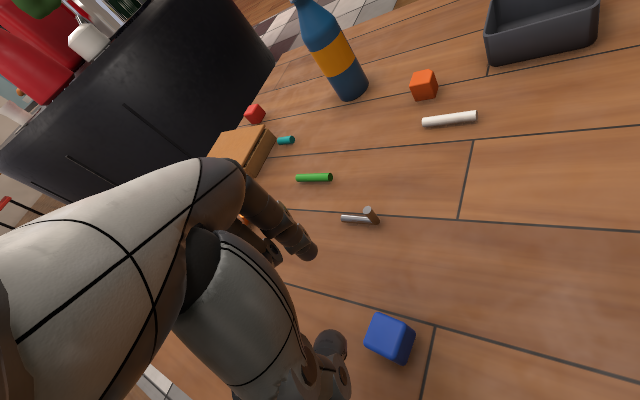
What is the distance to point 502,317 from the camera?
23.4 cm

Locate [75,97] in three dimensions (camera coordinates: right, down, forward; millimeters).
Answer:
(-1486, -623, 1879)

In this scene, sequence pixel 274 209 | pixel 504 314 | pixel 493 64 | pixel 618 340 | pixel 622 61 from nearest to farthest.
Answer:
pixel 274 209
pixel 618 340
pixel 504 314
pixel 622 61
pixel 493 64

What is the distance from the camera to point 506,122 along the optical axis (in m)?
0.33

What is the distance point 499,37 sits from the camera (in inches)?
13.43

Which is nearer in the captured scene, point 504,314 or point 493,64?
point 504,314

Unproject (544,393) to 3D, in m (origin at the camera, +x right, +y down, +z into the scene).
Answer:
(0.145, 0.125, 0.199)

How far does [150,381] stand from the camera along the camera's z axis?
154.2 cm

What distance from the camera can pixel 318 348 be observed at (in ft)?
0.47

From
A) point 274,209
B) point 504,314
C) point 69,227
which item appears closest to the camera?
point 69,227

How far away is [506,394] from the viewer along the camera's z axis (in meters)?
0.21

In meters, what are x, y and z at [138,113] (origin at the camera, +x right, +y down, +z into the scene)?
(-1.208, -0.576, 2.057)

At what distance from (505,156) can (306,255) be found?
9.01 inches

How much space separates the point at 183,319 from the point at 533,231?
0.27 meters

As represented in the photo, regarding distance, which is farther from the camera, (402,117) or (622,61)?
(402,117)

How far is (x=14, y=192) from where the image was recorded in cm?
560.2

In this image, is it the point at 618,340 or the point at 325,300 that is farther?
the point at 325,300

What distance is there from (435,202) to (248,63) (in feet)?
8.59

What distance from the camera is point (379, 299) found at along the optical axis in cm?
29.3

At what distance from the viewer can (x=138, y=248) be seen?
0.06 meters

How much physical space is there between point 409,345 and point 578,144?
9.03 inches

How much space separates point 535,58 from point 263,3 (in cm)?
531.5

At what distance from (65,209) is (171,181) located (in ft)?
0.09
